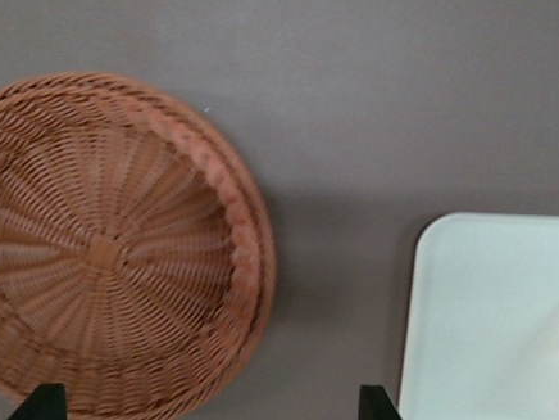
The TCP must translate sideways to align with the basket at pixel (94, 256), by 13 cm to the left.
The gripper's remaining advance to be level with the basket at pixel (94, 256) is 28 cm.
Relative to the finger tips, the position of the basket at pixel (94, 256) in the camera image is higher.
